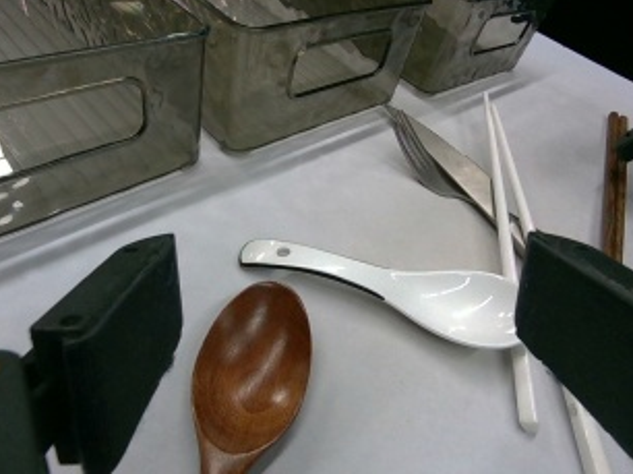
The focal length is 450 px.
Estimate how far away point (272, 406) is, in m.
0.154
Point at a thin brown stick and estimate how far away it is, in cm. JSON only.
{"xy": [617, 121], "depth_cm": 39.3}
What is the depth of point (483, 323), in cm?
19.7
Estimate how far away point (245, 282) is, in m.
0.203
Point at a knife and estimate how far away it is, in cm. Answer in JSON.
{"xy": [462, 168], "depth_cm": 28.6}
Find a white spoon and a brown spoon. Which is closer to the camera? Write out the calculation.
White spoon: pixel (458, 303), depth ≈ 20.6 cm
Brown spoon: pixel (251, 371), depth ≈ 15.9 cm
Compare the depths: 15.9 < 20.6
Answer: brown spoon
